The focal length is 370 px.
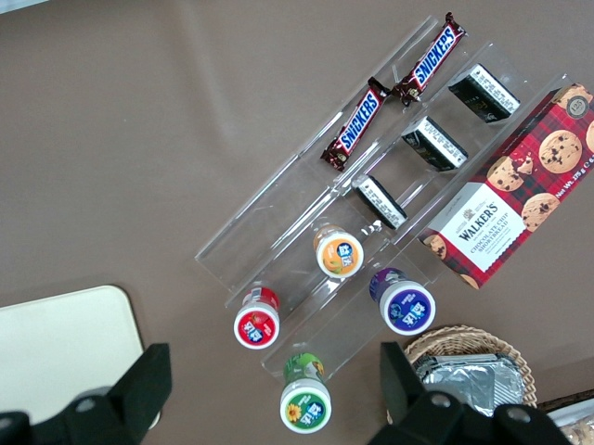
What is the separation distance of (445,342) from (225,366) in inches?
13.87

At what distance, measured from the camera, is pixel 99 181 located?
1.848 feet

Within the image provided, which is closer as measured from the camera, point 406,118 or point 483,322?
point 406,118

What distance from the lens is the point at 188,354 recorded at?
0.596m

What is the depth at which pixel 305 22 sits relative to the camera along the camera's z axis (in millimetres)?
553

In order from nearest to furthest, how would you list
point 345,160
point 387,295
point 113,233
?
point 387,295, point 345,160, point 113,233

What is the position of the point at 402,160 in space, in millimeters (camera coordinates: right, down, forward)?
(156, -93, 578)

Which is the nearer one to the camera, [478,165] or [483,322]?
[478,165]

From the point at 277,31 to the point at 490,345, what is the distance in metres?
0.575

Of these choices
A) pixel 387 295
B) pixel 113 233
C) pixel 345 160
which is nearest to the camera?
pixel 387 295

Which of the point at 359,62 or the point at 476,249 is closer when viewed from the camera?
the point at 476,249

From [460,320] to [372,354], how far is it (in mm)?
157

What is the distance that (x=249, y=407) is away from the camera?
608 millimetres

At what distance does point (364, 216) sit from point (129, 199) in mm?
363

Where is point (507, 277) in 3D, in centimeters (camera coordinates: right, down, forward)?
(33.3, 9.5, 60.4)

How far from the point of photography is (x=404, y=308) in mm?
384

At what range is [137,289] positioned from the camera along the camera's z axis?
0.585m

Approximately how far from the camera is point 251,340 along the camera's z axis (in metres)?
0.420

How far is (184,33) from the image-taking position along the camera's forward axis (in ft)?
1.801

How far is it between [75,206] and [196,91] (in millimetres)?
254

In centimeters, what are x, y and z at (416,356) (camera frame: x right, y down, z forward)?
(17.3, 20.9, 56.5)

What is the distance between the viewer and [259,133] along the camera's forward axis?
568 mm
